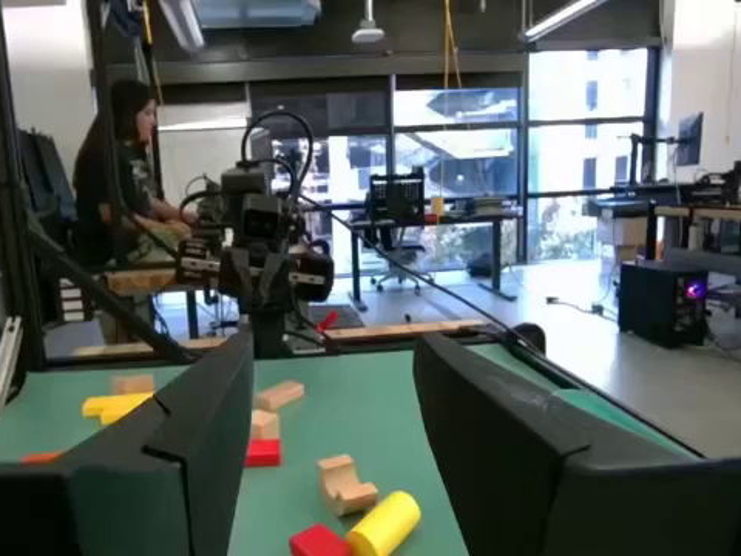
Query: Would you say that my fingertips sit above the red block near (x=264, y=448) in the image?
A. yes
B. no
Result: A
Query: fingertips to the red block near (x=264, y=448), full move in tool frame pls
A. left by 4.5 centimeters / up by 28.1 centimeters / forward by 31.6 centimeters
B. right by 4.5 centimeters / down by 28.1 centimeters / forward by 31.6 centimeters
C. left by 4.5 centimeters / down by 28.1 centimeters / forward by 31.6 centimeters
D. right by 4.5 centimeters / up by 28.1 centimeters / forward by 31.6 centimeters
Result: C
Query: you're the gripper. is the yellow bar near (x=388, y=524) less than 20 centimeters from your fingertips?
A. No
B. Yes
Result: A
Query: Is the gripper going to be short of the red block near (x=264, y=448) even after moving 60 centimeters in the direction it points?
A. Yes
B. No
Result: B
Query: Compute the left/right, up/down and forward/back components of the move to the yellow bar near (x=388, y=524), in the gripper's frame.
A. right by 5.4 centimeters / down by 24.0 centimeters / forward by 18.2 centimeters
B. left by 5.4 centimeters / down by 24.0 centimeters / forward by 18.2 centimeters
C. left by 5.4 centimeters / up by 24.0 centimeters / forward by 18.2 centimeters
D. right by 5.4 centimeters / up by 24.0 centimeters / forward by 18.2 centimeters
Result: A
